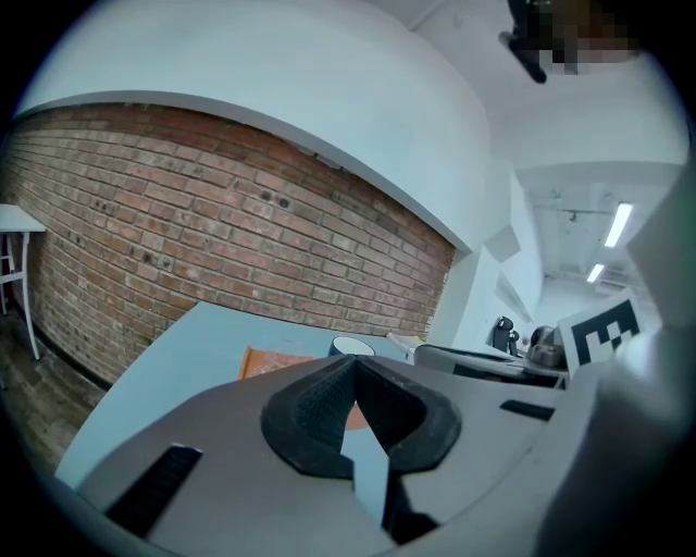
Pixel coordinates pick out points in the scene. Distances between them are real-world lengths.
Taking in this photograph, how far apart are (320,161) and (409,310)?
0.875 m

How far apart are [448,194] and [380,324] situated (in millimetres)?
774

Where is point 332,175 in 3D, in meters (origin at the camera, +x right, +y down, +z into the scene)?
(-0.077, -0.417, 0.613)

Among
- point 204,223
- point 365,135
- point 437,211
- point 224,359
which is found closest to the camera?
point 224,359

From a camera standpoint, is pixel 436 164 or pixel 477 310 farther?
pixel 477 310

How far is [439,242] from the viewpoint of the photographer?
938 mm

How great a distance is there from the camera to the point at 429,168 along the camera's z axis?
64.7 centimetres

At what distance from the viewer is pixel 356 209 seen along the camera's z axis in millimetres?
681

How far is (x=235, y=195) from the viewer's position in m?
0.480

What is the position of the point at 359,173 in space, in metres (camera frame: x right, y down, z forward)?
(0.034, -0.411, 0.591)

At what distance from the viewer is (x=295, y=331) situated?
585 mm

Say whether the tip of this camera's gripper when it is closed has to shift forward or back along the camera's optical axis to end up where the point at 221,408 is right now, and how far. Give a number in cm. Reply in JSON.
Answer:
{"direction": "back", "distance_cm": 7.0}

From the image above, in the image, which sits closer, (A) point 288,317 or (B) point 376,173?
(B) point 376,173

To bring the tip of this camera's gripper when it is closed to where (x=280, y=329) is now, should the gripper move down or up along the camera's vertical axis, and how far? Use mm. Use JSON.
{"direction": "down", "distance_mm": 138}

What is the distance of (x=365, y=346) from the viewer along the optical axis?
0.279 metres

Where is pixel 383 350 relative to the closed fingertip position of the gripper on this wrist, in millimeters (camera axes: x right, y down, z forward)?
(132, 268, 557)

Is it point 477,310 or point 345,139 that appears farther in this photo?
point 477,310

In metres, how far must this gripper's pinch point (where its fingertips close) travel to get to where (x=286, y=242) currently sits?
0.569

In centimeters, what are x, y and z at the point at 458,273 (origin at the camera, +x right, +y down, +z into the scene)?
(69.9, -2.0, 95.9)

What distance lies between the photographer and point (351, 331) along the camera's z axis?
2.517 feet

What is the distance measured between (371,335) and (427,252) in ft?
1.865

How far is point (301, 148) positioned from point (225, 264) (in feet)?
1.743

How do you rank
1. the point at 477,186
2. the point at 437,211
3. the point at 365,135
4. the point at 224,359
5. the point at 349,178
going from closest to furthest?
the point at 224,359 < the point at 365,135 < the point at 349,178 < the point at 437,211 < the point at 477,186

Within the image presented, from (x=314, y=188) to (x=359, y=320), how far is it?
615 mm

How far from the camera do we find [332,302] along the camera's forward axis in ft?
2.305

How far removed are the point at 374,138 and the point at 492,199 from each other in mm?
891

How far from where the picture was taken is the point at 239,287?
1.768 ft
